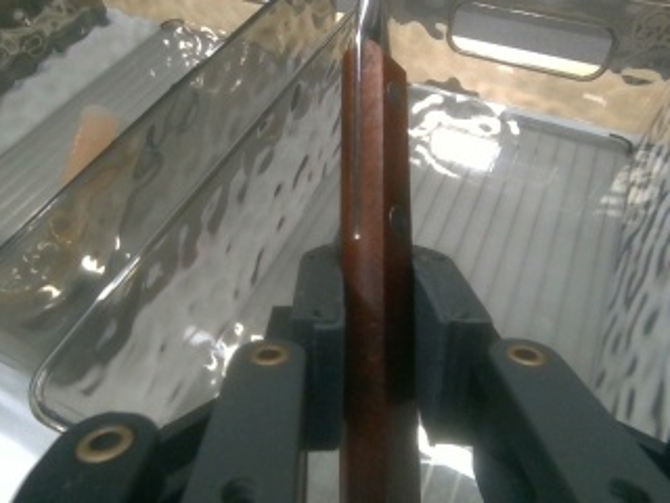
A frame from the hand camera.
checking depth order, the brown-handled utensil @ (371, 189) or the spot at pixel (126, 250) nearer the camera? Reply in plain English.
Pretty sure it's the brown-handled utensil @ (371, 189).
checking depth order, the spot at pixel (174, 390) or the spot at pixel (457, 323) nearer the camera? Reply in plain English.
Pretty sure it's the spot at pixel (457, 323).
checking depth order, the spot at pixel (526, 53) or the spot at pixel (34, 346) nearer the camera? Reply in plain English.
Pretty sure it's the spot at pixel (34, 346).
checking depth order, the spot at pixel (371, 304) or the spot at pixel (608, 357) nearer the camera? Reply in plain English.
Pretty sure it's the spot at pixel (371, 304).
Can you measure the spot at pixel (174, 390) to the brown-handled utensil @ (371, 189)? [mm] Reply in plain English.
The distance is about 130 mm.
